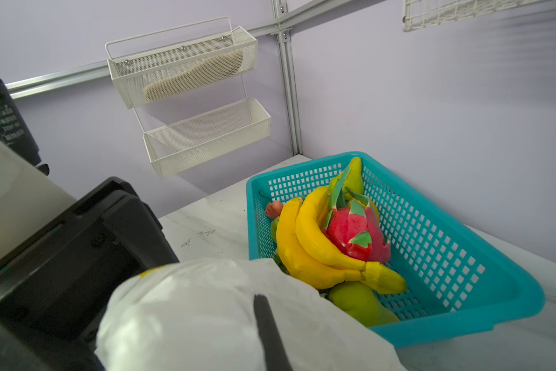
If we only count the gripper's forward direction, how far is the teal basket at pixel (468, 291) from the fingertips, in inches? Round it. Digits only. 4
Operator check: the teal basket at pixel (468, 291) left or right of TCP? right
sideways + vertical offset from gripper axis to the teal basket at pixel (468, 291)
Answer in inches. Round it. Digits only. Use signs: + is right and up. [10, -5]
